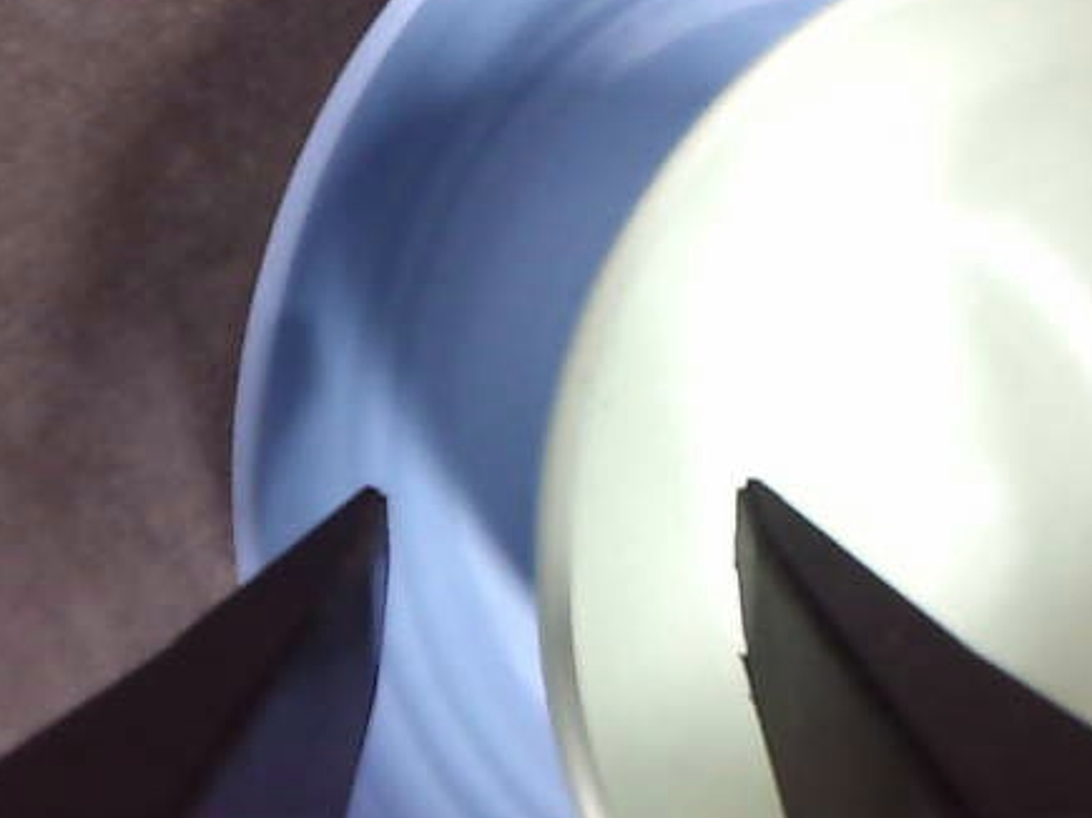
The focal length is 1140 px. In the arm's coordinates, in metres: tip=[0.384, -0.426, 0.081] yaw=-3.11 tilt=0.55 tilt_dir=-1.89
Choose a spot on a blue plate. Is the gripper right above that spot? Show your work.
Blue plate: pixel (528, 79)
Where the gripper would land: (575, 518)
Error right in the picture ≈ 0.000 m
Error up in the picture ≈ 0.058 m
Picture right, in the arm's axes = (cos(yaw), sin(yaw)) = (cos(-3.11), sin(-3.11)) = (-1.000, -0.032)
Picture up, in the arm's axes = (-sin(yaw), cos(yaw)) = (0.032, -1.000)
Move = error right * picture right + error up * picture up = 0.000 * (-1.000, -0.032) + 0.058 * (0.032, -1.000) = (0.002, -0.058) m
Target = tip + move = (0.384, -0.426) + (0.002, -0.058) = (0.386, -0.484) m
Length of the move = sqrt(0.002^2 + (-0.058)^2) = 0.058 m
Lined up (within 0.02 m)? 0.058 >= 0.02, so no
